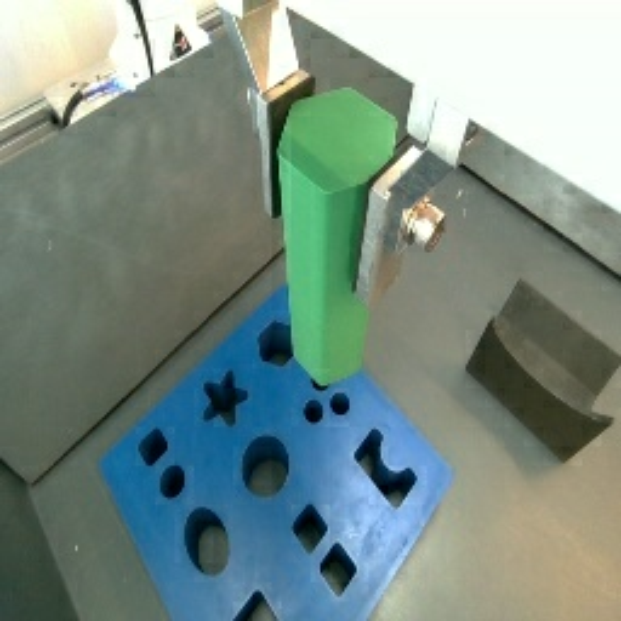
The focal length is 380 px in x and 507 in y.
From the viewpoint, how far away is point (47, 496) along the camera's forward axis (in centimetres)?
37.8

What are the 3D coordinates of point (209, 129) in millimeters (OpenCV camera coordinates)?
(-108, -159, 438)

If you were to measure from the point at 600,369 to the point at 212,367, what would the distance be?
0.417 metres

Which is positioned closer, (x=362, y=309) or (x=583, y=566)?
(x=362, y=309)

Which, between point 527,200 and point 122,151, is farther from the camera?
point 527,200

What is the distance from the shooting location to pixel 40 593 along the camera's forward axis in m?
0.311

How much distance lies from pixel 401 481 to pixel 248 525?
143mm

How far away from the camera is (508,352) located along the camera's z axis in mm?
382

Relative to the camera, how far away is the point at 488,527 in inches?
14.16

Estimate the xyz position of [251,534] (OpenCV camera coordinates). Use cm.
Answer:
(-4.3, 13.9, 31.5)

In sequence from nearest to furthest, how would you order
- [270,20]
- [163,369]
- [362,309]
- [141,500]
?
[270,20] < [362,309] < [141,500] < [163,369]

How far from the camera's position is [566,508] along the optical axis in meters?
0.366

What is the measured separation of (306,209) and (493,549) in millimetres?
345

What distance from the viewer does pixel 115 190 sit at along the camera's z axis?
37.8cm

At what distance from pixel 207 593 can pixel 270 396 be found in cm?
13.5

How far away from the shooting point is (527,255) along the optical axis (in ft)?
1.680

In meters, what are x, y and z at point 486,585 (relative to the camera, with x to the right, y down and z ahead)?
(0.165, 0.184, 0.338)

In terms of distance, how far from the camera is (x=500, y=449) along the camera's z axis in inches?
15.48

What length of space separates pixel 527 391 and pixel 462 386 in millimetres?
66

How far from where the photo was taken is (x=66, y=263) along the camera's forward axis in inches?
14.15

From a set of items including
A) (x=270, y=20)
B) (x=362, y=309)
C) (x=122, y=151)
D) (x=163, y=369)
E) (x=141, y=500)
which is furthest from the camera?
(x=163, y=369)

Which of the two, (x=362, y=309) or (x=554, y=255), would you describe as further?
(x=554, y=255)

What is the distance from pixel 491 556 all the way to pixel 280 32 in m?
0.374
